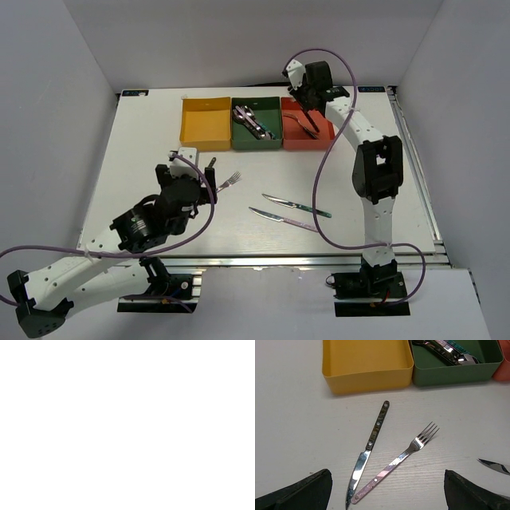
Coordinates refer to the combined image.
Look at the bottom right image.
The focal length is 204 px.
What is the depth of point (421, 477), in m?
0.384
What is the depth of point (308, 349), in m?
0.488
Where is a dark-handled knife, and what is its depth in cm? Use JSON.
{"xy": [368, 447], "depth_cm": 39.6}
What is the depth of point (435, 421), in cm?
42.3
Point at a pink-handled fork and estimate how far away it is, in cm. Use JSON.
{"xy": [395, 462], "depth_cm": 39.1}
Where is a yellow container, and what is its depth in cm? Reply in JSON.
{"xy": [368, 374], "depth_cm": 39.9}
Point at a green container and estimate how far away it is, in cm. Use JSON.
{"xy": [455, 374], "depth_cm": 42.3}
